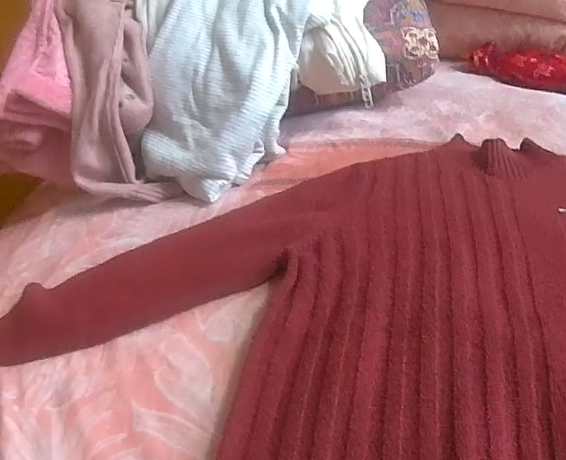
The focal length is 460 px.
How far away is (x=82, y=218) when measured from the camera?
670mm

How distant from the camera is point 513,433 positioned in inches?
9.58

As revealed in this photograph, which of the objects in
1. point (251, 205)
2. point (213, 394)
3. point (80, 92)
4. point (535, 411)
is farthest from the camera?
point (80, 92)

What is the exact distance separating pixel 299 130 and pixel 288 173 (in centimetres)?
14.4

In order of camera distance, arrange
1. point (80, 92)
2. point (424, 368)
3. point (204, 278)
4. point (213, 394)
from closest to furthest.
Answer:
point (424, 368) → point (213, 394) → point (204, 278) → point (80, 92)

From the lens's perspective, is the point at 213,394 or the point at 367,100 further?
the point at 367,100

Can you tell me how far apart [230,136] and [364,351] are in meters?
0.351

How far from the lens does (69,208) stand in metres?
0.724

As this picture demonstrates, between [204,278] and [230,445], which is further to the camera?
[204,278]

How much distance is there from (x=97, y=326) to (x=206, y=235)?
159 millimetres

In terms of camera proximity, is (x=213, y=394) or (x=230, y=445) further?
(x=213, y=394)

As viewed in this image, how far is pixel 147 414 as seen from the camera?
336 millimetres

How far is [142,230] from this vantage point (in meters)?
0.585

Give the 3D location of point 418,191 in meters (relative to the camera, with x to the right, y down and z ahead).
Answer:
(0.147, -0.045, 0.489)

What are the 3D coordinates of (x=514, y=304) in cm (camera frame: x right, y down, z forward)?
(18.4, 5.5, 32.8)

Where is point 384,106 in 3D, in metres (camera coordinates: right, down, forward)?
(0.165, -0.219, 0.756)

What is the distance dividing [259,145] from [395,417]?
44.4 centimetres

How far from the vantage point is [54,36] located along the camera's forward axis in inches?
25.62

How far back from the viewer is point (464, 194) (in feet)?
1.538

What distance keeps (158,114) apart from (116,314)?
32.0 centimetres

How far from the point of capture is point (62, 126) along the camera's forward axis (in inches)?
25.28

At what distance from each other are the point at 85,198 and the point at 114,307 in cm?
35.1

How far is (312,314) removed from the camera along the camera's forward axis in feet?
1.203
